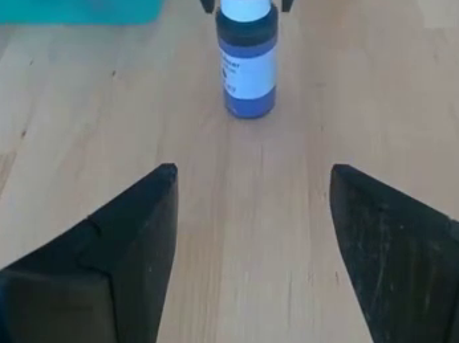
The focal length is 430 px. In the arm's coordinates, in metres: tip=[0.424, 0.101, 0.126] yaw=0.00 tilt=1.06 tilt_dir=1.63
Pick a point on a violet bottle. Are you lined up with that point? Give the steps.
Violet bottle: at (246, 47)
Where the gripper would land if lowered vertically: (266, 327)
Gap right in the image ≈ -0.002 m
Gap up in the image ≈ 0.127 m
Image right, in the arm's axes = (cos(yaw), sin(yaw)) = (cos(0.00), sin(0.00)) = (1.000, 0.000)
Image up, in the arm's axes = (-sin(yaw), cos(yaw)) = (0.000, 1.000)
Move = gap right × image right + gap up × image up = -0.002 × (1.000, 0.000) + 0.127 × (0.000, 1.000) = (-0.002, 0.127) m
Goal = tip + move = (0.424, 0.101) + (-0.002, 0.127) = (0.422, 0.228) m
Length of the move = √((-0.002)² + 0.127²) = 0.127 m
Lined up (within 0.02 m)? 0.127 ≥ 0.02, so no
